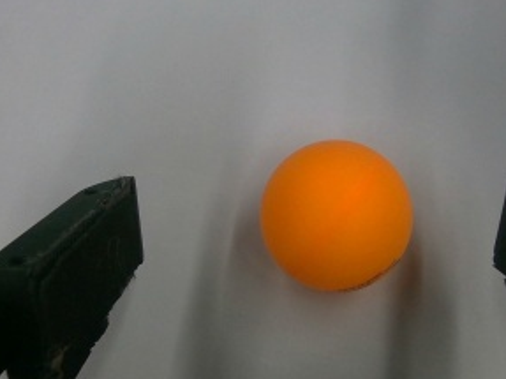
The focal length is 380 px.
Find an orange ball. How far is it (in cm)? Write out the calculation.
Position in the image: (337, 212)
Endpoints: (260, 215), (411, 215)
Size in pixels = 411 − 260 = 151 px
True size ≈ 3.6 cm
Depth = focal length × true size / size in pixels = 380 × 3.6 / 151 = 9.1 cm
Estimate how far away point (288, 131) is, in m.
0.14
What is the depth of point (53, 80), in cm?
15.1
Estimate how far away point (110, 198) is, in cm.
7.7
